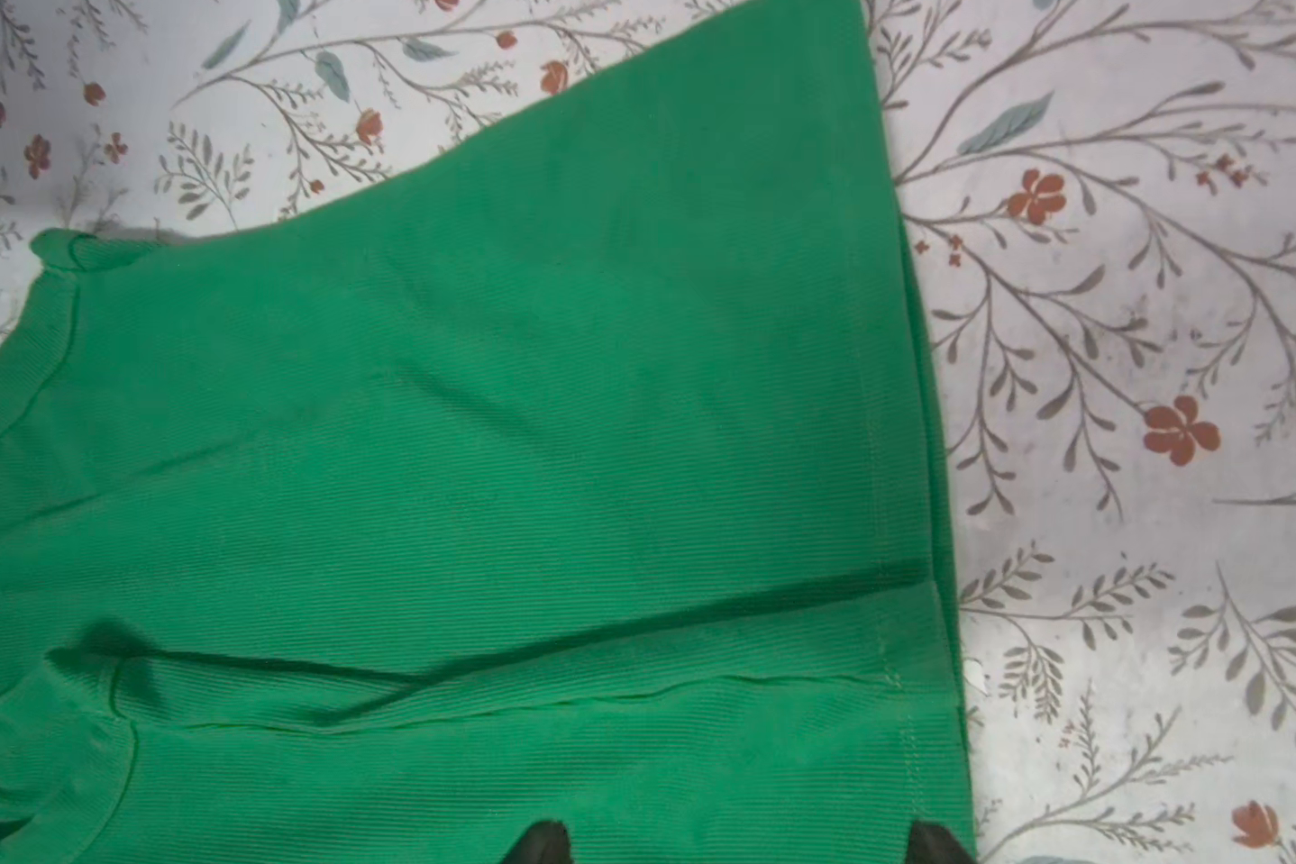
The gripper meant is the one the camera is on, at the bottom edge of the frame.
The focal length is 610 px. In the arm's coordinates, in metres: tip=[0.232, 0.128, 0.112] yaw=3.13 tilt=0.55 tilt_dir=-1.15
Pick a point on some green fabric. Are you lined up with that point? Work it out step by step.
Green fabric: pixel (416, 519)
Where the gripper would land: (810, 695)
Error right in the picture ≈ -0.142 m
Error up in the picture ≈ 0.052 m
Picture right, in the arm's axes = (cos(yaw), sin(yaw)) = (cos(3.13), sin(3.13)) = (-1.000, 0.012)
Picture up, in the arm's axes = (-sin(yaw), cos(yaw)) = (-0.012, -1.000)
Move = error right · picture right + error up · picture up = -0.142 · (-1.000, 0.012) + 0.052 · (-0.012, -1.000) = (0.141, -0.054) m
Goal = tip + move = (0.232, 0.128) + (0.141, -0.054) = (0.373, 0.074) m
Distance to move = √(0.141² + (-0.054)²) = 0.151 m
Lined up (within 0.02 m)? 0.151 ≥ 0.02, so no
